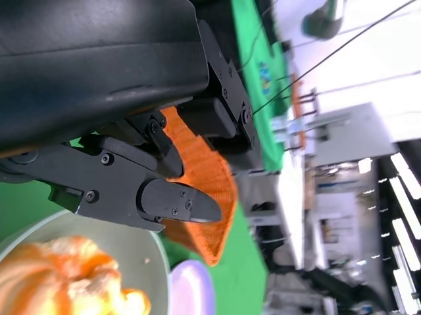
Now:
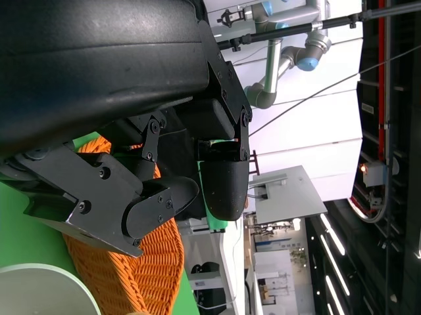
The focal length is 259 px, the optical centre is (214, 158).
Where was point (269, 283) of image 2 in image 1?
[331, 223]
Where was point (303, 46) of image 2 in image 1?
out of view
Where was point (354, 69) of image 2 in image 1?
out of view
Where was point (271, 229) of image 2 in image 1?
[334, 171]
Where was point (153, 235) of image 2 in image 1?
[207, 176]
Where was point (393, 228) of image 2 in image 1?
out of view
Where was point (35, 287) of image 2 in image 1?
hidden
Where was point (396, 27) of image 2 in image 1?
out of view
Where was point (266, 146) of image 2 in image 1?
[327, 83]
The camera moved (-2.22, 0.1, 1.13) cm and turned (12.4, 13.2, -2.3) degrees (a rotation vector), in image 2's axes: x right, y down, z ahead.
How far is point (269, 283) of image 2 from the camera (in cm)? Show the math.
In image 1: (331, 223)
Lens distortion: small
Without the rotation = (331, 223) rotated by (-12.4, -13.2, 2.3) degrees = (267, 283)
Parallax in x = 267 - 269 = -2 px, too small to triangulate
Estimated depth ≈ 549.9 cm
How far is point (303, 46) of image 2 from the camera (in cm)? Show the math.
In image 1: out of view, so can't triangulate
Estimated depth ≈ 164.0 cm
